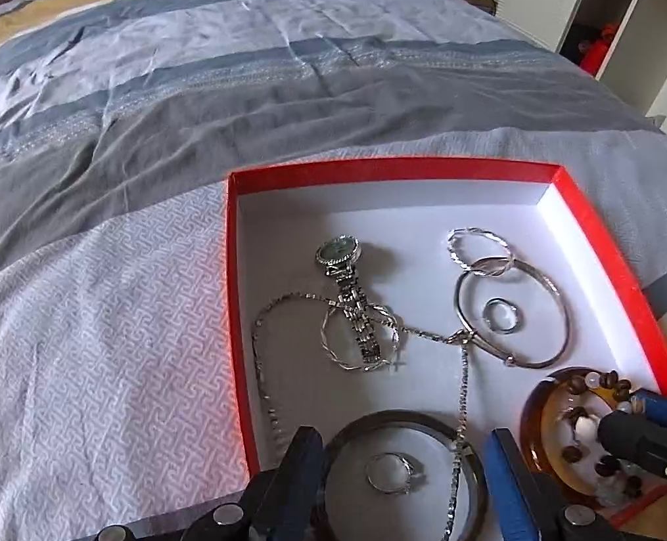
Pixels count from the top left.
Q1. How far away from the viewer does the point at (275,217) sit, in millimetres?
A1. About 227 millimetres from the camera.

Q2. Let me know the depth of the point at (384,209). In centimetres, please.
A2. Close to 24.1 centimetres.

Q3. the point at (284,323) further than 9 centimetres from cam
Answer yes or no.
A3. Yes.

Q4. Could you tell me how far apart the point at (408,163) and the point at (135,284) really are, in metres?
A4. Best guess: 0.165 metres.

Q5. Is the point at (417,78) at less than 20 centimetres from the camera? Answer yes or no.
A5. No.

